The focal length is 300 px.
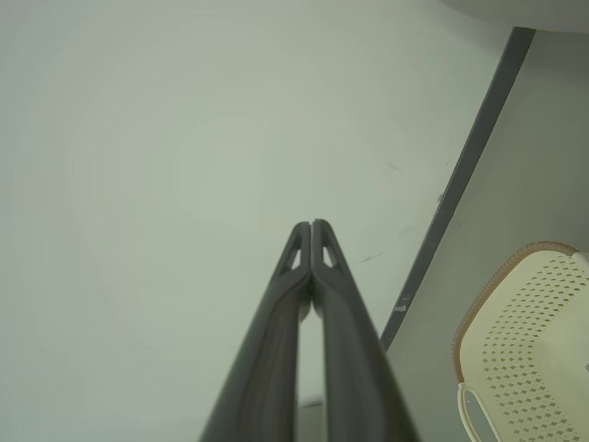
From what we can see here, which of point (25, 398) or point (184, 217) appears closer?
point (184, 217)

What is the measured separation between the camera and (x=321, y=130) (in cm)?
56.6

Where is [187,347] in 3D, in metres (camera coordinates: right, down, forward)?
(-0.321, 0.381, 0.910)

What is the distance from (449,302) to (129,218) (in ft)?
2.445

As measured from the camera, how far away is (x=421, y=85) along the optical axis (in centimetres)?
53.6

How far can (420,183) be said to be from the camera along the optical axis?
66.0 centimetres

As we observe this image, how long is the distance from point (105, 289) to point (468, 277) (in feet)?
2.755

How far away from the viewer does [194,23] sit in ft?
1.467

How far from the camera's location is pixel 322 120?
55.5 centimetres

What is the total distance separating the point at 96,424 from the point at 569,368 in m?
1.467

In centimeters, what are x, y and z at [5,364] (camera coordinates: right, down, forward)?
(-83.3, 41.3, 83.7)

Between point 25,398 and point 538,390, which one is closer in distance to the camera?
point 538,390

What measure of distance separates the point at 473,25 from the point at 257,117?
0.391 metres

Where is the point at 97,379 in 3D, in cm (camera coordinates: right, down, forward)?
(-62.7, 50.6, 95.2)

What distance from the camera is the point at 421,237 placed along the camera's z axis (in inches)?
29.79

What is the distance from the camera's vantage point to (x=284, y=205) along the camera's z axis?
2.150 ft

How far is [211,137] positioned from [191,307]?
47.7 cm

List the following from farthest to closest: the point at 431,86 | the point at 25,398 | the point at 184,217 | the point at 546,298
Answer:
1. the point at 25,398
2. the point at 184,217
3. the point at 431,86
4. the point at 546,298

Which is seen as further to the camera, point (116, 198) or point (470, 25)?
point (116, 198)

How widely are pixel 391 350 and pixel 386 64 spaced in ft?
2.829

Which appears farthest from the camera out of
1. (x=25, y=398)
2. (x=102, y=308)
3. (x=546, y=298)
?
(x=25, y=398)

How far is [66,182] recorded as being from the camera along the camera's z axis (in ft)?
1.835

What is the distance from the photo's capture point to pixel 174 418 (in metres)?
1.170
